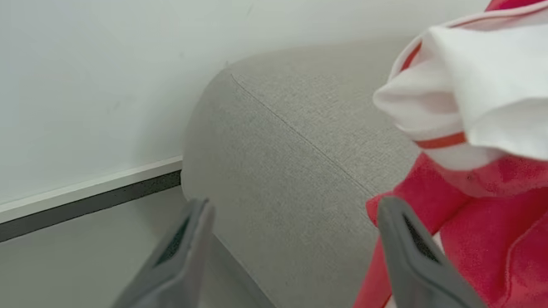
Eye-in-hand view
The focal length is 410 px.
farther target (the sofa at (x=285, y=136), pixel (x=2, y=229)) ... Pixel (x=2, y=229).
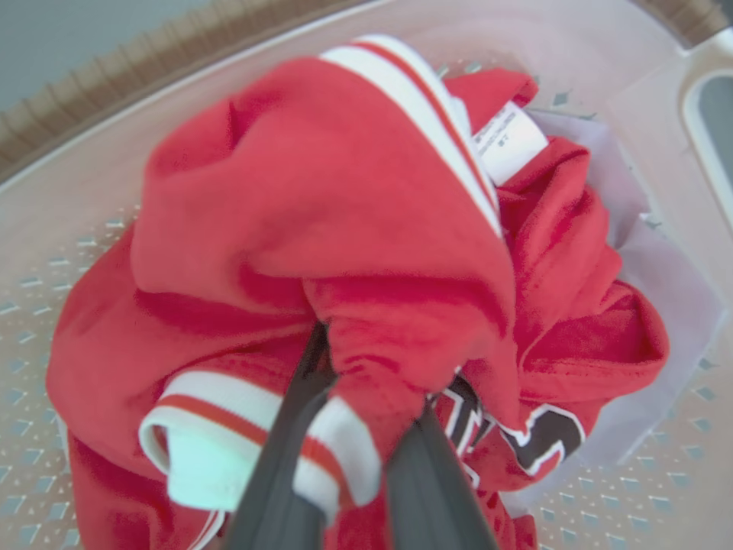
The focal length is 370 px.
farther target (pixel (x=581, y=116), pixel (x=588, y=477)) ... Pixel (x=588, y=477).
